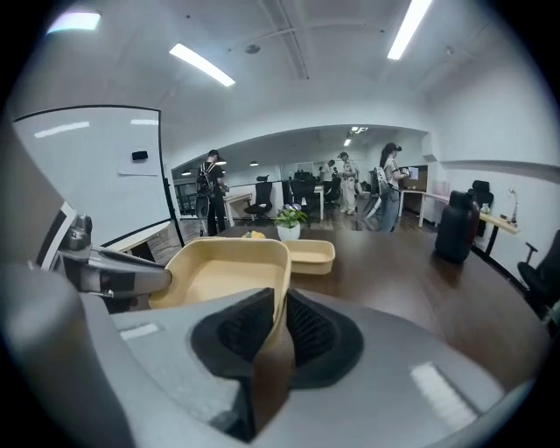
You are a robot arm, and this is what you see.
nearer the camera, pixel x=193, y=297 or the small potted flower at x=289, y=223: pixel x=193, y=297
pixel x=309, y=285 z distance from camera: 29 centimetres
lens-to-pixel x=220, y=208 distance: 235 centimetres
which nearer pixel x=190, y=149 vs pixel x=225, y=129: pixel x=225, y=129
